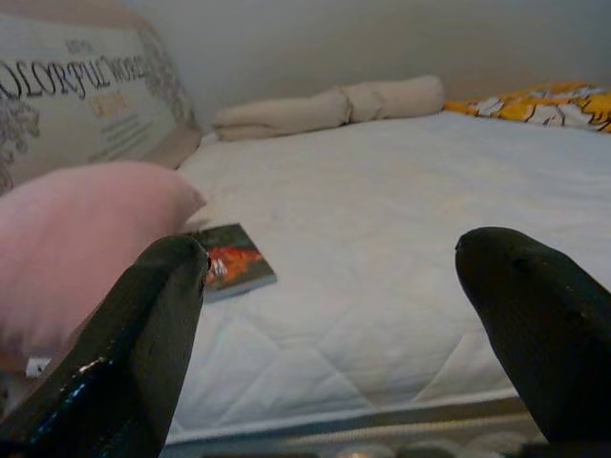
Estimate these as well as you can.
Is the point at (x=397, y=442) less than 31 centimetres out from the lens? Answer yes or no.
No
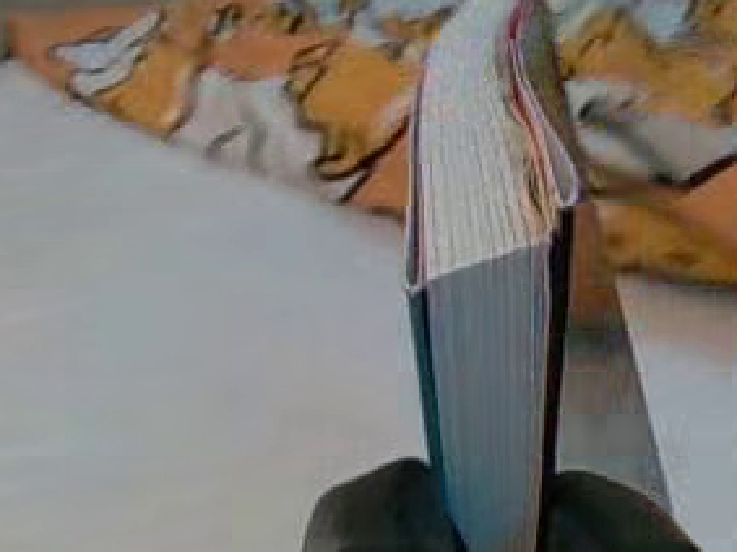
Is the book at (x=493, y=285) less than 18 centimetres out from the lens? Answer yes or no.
Yes
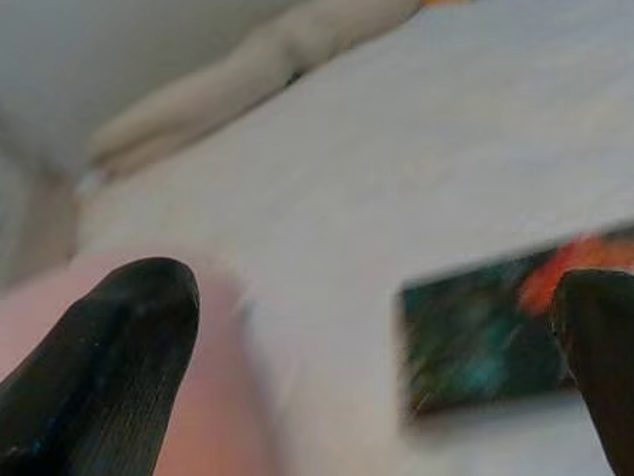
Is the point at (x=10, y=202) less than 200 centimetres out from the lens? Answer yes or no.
Yes
